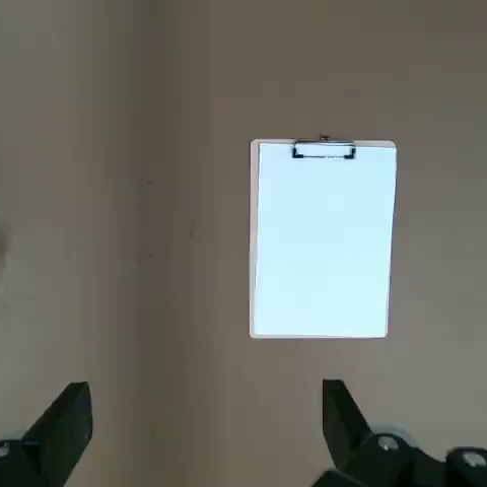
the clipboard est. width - 9 inches.
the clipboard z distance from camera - 24 inches.
